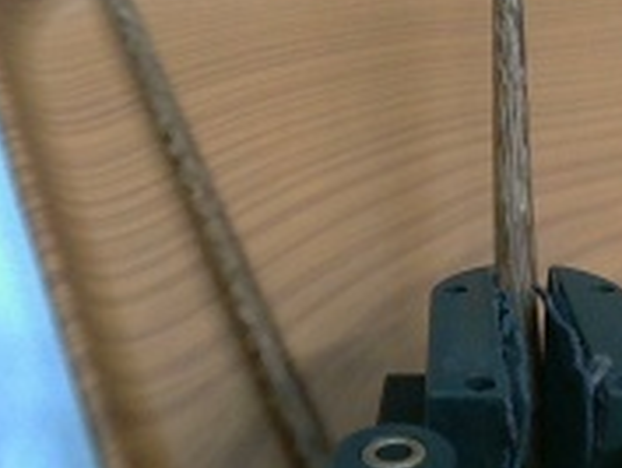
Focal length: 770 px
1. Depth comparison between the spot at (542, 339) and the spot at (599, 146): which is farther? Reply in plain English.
The farther one is the spot at (599, 146).
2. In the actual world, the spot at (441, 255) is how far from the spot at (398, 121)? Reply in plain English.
The distance is about 3 cm.
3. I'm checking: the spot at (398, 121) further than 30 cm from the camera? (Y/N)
N
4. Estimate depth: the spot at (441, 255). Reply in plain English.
That's 15 cm.
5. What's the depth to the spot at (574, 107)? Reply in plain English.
Approximately 17 cm.
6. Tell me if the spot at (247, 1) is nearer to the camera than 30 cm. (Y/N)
Y
